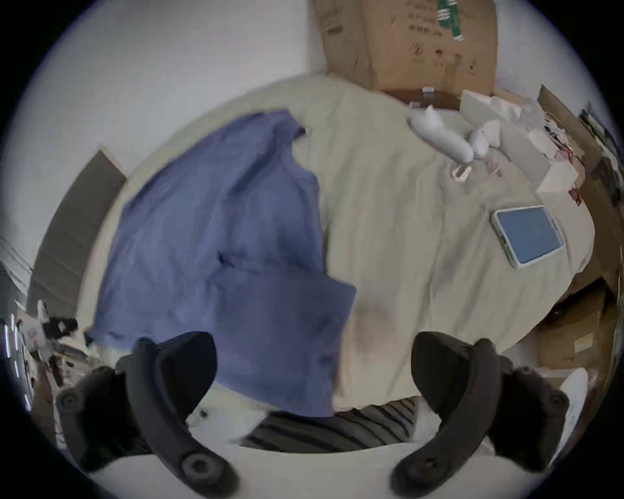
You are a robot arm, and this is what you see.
1. In this picture, how far from the camera is pixel (413,246)?
160 millimetres
2. At what distance from the camera does pixel (359,378) appear?
121 millimetres
3. What's the distance to pixel (330,182) from the camera position?
218 millimetres
4. Determine whether pixel (331,186) is positioned farther from the camera than pixel (356,377). (Y/N)
Y
5. Can you tell me which is farther away, pixel (296,114) or pixel (463,195)?
Pixel (296,114)
6. Please determine how far apart pixel (413,246) and pixel (330,182) are.
125 millimetres
